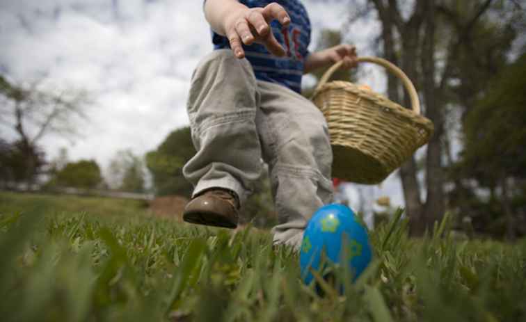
Could you check which is nearer to the camera, the khaki pants at <255, 137> or the brown leather shoe at <213, 208>?
the brown leather shoe
Can you tell whether the wicker basket at <369, 126> is broader than 30 inches?
no
Can I get the width of the brown leather shoe at <213, 208>?
roughly 2.6 inches
